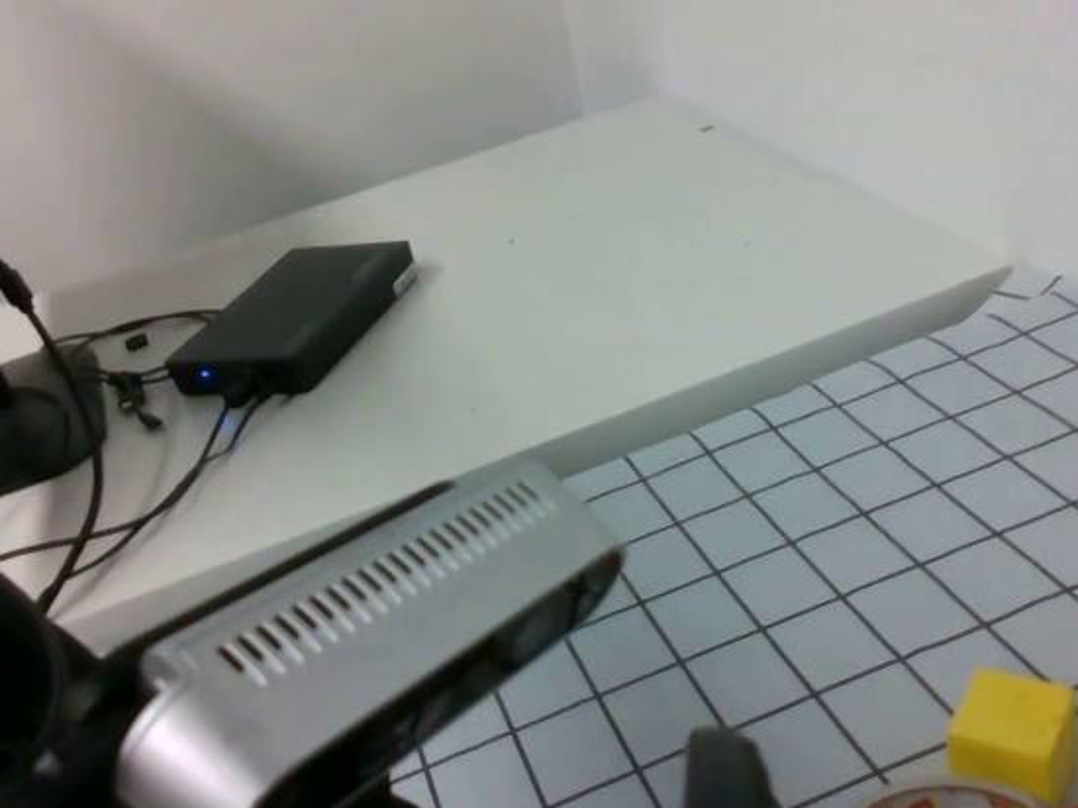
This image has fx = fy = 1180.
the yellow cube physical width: 44 mm.
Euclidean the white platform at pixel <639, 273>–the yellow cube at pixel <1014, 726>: 555 mm.
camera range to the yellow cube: 400 mm.
